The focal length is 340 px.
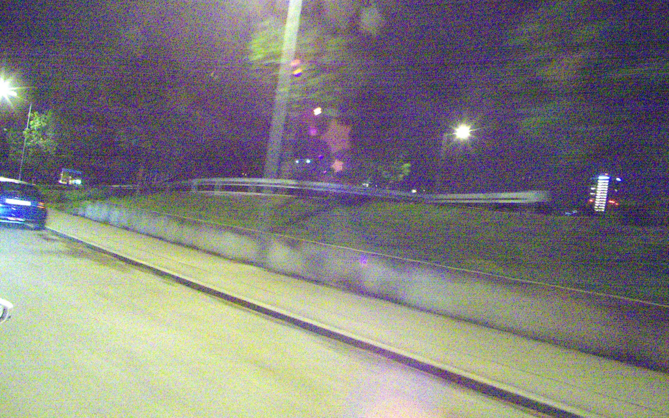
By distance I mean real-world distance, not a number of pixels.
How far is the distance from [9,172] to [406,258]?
2281 inches

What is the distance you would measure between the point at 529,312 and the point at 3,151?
196ft

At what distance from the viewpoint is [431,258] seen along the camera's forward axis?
7036mm

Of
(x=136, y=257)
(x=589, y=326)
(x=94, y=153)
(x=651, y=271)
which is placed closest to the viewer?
(x=589, y=326)

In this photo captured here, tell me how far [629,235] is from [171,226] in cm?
1266

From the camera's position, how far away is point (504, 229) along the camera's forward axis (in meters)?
8.49

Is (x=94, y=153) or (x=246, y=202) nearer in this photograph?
(x=246, y=202)

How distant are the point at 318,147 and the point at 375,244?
1654 centimetres

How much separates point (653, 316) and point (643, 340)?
369 mm

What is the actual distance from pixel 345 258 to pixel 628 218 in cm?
673

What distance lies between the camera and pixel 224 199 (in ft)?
44.0

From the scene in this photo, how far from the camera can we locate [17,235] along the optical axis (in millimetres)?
9974

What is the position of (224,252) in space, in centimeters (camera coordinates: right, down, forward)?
(-334, 99, 1027)

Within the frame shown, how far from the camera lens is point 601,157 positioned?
26.7ft

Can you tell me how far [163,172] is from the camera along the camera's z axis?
42.0m

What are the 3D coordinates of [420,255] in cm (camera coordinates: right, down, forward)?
(176, 74, 718)

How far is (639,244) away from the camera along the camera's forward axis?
6197 millimetres

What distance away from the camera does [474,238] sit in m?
8.06

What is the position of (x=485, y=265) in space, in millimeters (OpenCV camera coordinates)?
(2877, 866, 6595)

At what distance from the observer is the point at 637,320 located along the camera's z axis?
16.7 ft

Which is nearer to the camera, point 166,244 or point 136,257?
point 136,257

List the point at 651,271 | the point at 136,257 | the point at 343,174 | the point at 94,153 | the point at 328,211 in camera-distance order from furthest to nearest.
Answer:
the point at 343,174 → the point at 94,153 → the point at 328,211 → the point at 136,257 → the point at 651,271
